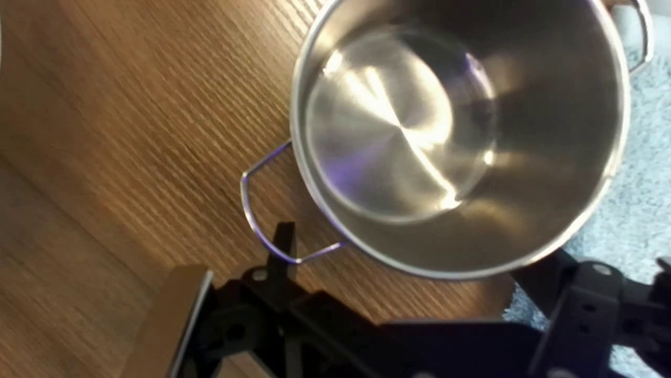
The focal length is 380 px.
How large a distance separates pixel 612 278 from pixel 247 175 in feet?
0.446

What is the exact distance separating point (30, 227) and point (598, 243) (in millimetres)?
236

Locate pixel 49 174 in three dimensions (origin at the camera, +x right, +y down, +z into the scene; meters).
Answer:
(-0.122, -0.007, 0.164)

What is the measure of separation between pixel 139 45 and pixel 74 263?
0.098 m

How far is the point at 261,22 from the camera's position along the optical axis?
164 millimetres

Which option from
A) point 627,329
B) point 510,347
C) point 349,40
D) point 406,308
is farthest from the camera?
point 406,308

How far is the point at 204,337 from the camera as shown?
0.322ft

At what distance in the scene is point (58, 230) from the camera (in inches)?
6.53

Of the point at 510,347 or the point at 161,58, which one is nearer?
the point at 510,347

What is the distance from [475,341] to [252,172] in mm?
113

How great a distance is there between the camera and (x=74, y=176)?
0.539 ft

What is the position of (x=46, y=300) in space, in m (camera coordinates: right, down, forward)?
(-0.127, 0.048, 0.168)

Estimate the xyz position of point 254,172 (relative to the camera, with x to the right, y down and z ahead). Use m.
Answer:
(-0.036, -0.008, 0.169)

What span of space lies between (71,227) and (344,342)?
0.145 metres

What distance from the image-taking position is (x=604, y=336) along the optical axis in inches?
3.27

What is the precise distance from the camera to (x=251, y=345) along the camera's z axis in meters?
0.114

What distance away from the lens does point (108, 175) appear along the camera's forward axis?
0.165 meters

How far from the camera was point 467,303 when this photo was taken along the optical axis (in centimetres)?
18.1

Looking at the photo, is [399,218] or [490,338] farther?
[399,218]

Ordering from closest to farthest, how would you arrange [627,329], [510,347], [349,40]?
[510,347] → [627,329] → [349,40]

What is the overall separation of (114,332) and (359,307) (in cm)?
11.0

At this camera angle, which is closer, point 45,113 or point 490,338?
point 490,338

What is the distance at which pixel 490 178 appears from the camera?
16.1 cm
